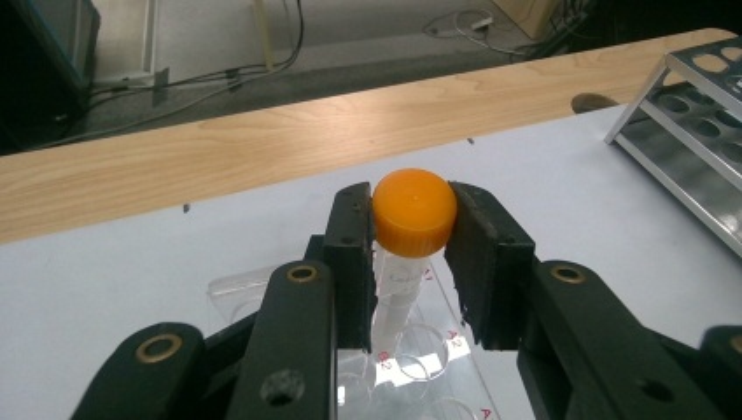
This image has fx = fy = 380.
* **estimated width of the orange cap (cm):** 1.8
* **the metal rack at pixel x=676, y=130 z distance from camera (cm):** 23.6
